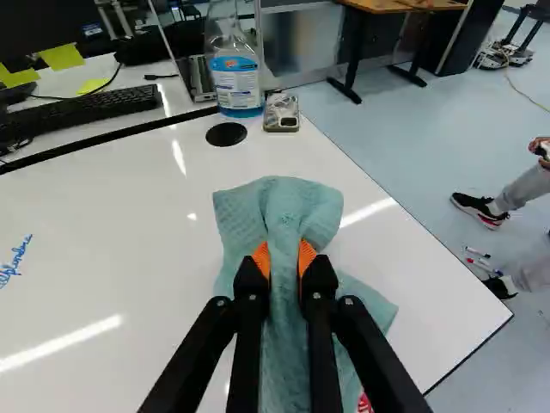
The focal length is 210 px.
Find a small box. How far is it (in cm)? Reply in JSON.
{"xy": [283, 112], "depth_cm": 48.0}
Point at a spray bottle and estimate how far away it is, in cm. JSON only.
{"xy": [237, 77], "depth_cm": 41.6}
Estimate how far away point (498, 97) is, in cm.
221.1
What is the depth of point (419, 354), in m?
0.212
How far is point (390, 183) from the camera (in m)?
1.460
